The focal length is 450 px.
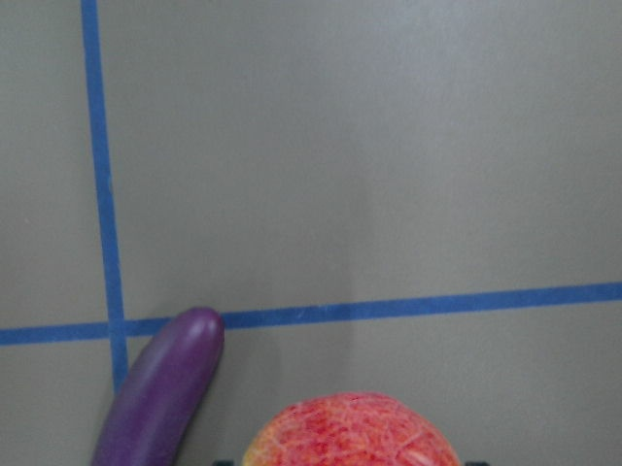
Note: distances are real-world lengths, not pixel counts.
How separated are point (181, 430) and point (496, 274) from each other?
0.622 feet

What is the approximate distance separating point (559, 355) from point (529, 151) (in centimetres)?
11.3

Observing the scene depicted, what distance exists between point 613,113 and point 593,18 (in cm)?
5.3

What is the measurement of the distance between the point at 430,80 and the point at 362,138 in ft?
0.162

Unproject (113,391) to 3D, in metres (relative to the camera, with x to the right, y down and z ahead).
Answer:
(-0.117, 0.095, 0.264)

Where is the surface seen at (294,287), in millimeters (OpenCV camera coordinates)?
(-9, 32, 256)

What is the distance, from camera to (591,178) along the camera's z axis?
245 millimetres

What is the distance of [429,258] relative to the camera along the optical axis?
0.823ft

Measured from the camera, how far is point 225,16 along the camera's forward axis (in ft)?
0.857

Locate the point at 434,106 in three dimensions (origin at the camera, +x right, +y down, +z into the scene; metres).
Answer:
(0.069, -0.070, 0.252)

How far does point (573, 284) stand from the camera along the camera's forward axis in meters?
0.245

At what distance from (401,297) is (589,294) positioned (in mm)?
101

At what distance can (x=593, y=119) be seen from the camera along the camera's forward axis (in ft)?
0.803

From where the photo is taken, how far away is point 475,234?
249 millimetres

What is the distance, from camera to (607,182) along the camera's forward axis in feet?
0.800

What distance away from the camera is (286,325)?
25.6 cm

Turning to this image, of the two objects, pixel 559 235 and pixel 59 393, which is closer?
pixel 559 235

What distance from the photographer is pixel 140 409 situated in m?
0.227

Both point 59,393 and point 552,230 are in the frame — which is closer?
point 552,230

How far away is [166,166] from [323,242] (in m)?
0.102
